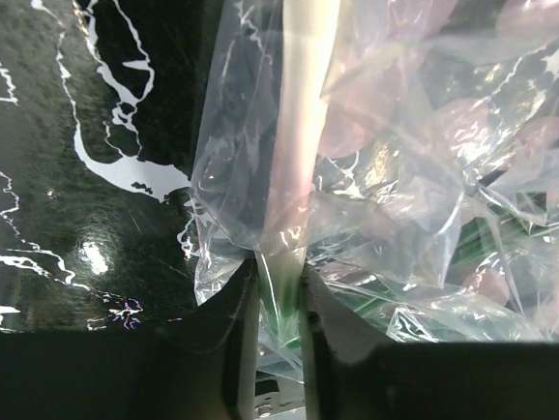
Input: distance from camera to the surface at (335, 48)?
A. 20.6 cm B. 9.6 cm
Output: B
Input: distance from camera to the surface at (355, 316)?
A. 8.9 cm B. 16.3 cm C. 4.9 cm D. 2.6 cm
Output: A
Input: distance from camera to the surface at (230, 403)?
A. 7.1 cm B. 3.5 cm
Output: A
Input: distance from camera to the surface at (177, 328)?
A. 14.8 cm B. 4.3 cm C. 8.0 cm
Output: C
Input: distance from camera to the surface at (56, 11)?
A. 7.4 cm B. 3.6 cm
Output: A
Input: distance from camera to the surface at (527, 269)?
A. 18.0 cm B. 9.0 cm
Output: A
